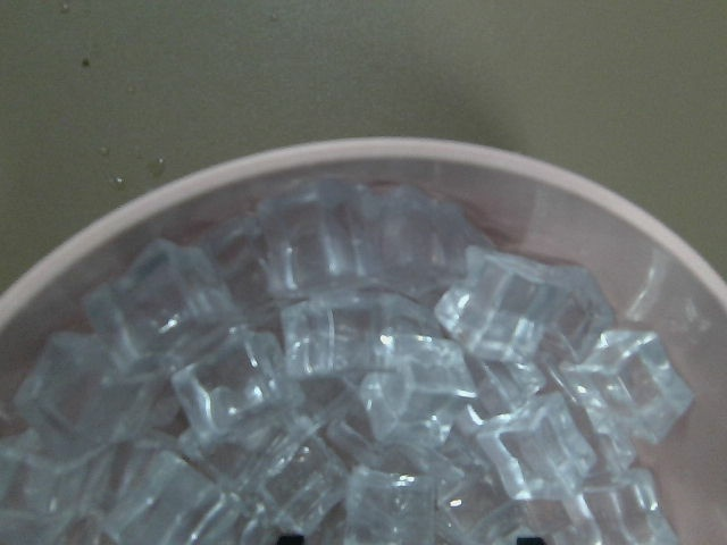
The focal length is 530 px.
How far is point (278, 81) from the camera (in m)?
0.184
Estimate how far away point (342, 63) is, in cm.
18.5
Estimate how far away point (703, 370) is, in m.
0.139
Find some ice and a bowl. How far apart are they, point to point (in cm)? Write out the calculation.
Ice: at (390, 508), depth ≈ 15.7 cm
Bowl: at (539, 209), depth ≈ 13.4 cm
Offset in the image plane ≈ 9.4 cm
Depth offset = 15.7 - 13.4 = 2.3 cm
Distance = √(offset in the image plane² + depth offset²) = √(9.4² + 2.3²) = 9.7 cm
